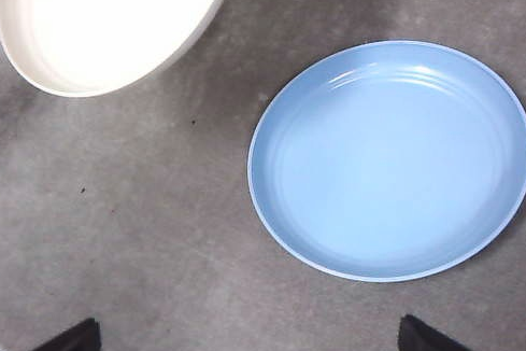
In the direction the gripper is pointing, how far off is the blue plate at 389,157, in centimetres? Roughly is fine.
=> Roughly 26 cm
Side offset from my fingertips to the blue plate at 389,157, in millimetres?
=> Right by 107 mm
